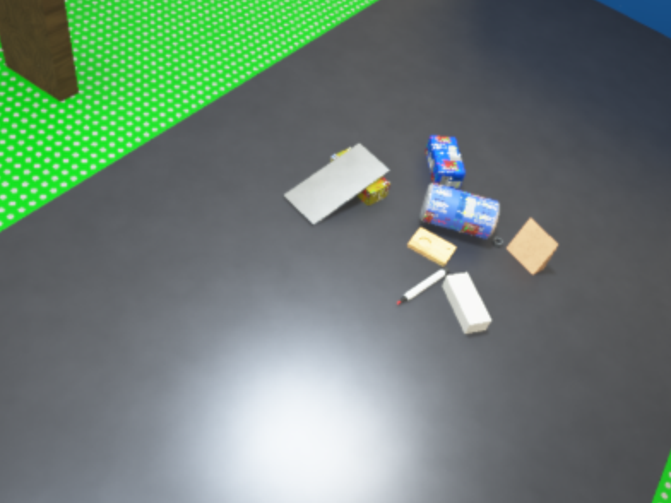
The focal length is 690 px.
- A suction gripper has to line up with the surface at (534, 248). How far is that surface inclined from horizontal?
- around 66 deg
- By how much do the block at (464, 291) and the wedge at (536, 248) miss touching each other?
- around 123 mm
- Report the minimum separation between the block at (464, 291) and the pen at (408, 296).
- around 11 mm
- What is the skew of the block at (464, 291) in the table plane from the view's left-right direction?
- around 73 deg
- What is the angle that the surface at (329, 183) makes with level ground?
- around 16 deg
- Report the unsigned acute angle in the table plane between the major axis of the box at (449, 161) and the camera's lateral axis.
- around 85 deg
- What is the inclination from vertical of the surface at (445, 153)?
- around 89 deg
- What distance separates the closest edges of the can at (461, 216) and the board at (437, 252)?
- around 12 mm
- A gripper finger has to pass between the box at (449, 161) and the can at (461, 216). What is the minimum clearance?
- around 45 mm
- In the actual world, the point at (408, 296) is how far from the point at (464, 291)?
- around 88 mm
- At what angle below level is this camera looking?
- around 48 deg
